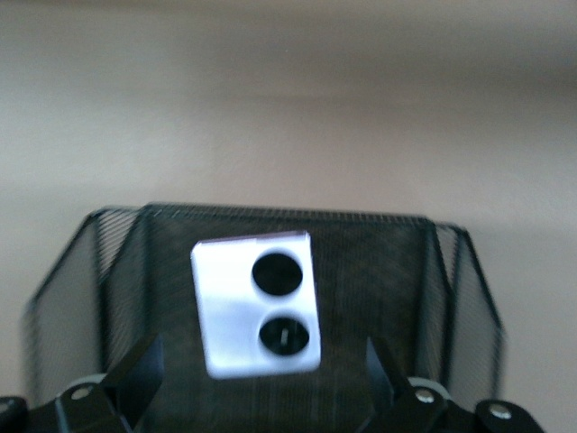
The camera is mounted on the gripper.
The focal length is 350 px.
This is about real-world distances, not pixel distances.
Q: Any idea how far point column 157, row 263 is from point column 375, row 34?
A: 26.5 cm
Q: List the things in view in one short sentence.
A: In view are a black mesh basket, a pale silvery-lavender phone-like object with two black circles, two black gripper fingers and a plain pale background.
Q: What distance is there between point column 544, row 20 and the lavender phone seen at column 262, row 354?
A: 33.7 cm
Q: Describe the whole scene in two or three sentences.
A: A black mesh basket sits against a plain, pale background, with a pale silvery-lavender rectangular object bearing two round black circles, which looks like a flip phone, inside or in front of it. Two black gripper fingers with visible screws reach in from the bottom corners. The picture is slightly blurry and dimly lit toward the top.
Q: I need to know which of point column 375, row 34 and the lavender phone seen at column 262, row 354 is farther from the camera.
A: point column 375, row 34
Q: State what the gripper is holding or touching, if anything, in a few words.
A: Nothing that can be seen.
